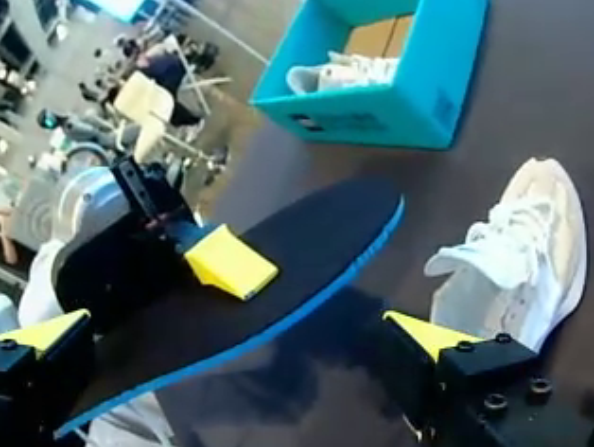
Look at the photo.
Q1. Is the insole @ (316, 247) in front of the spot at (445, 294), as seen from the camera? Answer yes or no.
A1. yes

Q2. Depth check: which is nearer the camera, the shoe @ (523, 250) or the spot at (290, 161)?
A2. shoe @ (523, 250)

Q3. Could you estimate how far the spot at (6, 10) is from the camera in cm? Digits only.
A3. 445.2

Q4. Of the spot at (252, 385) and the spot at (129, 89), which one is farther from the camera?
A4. spot at (129, 89)

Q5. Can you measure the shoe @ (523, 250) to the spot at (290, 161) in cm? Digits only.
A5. 58.1

